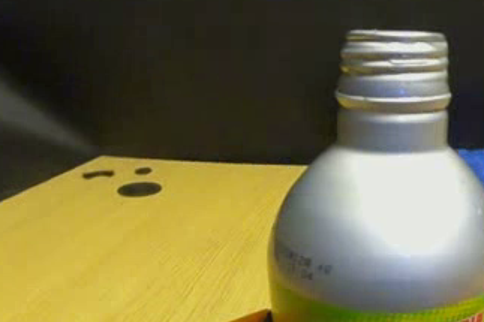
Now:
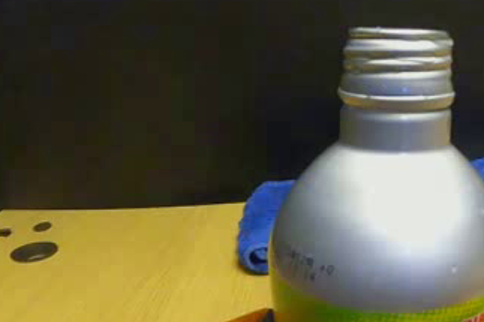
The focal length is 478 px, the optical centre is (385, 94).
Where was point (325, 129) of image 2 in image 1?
hidden
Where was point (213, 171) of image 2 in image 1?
[306, 136]
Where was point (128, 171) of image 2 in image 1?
[231, 129]
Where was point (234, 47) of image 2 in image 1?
[340, 34]
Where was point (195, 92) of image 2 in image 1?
[302, 67]
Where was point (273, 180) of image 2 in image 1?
hidden
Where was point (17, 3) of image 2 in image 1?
out of view
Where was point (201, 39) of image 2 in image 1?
[314, 25]
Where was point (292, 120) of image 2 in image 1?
hidden
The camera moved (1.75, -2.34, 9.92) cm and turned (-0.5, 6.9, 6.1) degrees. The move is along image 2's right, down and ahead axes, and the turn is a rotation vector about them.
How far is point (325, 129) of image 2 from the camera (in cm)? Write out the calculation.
Match in image 1: hidden, so can't triangulate
Depth ≈ 47.2 cm
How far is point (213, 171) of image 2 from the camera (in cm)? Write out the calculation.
Match in image 1: (306, 136)
Lens distortion: too large to triangulate
Depth ≈ 46.2 cm
